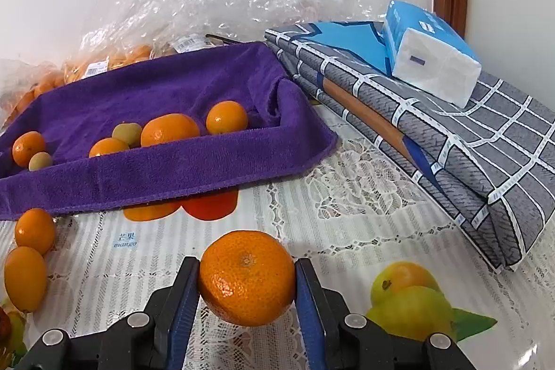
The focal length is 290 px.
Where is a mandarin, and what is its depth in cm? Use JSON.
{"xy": [247, 282], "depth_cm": 10.1}
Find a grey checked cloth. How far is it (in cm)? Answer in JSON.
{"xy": [459, 163], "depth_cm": 13.3}
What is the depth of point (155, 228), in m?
0.179
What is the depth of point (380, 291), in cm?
12.9
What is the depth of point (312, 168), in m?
0.199
